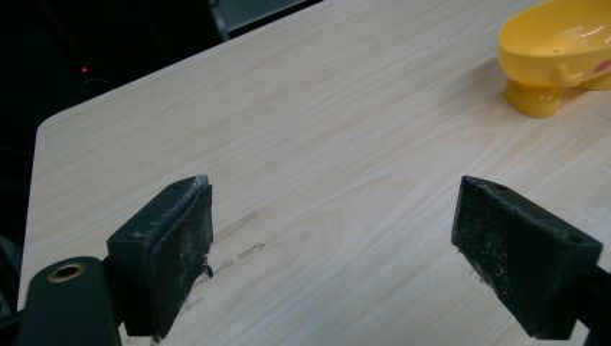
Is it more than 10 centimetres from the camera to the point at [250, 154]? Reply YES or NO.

YES

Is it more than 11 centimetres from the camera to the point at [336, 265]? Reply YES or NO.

YES

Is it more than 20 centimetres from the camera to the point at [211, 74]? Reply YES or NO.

YES

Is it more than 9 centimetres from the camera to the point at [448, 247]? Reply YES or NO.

YES

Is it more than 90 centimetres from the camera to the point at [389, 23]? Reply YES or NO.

NO

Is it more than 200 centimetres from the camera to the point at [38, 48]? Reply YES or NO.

NO

